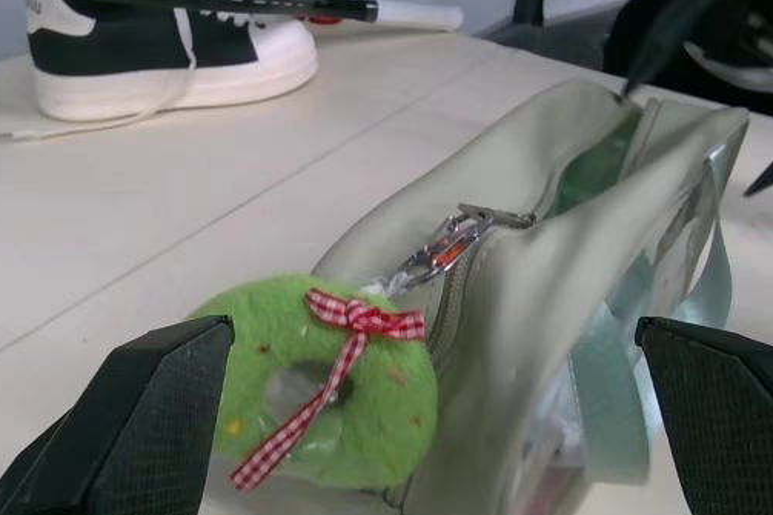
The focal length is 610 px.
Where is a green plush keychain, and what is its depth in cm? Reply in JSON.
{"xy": [329, 395], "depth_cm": 15.5}
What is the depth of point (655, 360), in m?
0.10
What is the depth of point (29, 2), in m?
0.48
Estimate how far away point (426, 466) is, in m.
0.17
